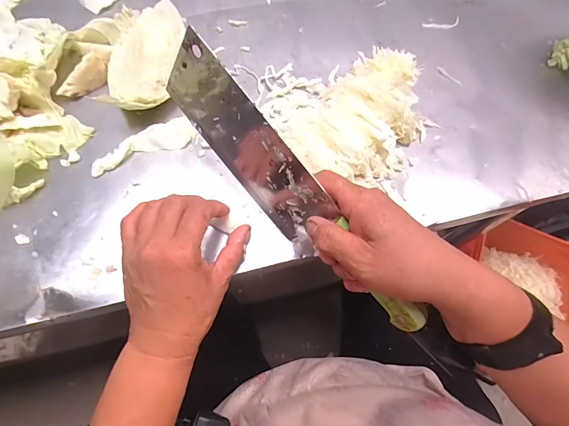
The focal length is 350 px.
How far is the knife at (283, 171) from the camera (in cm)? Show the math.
Opposite edges: (179, 46), (411, 332)
Actual span across the view ≈ 30.6 cm
Span in pixels = sqrt((411 - 179)^2 + (332 - 46)^2) = 368 px
Distance = focal length * actual span / span in pixels = 350 * 30.6 / 368 = 29.1 cm
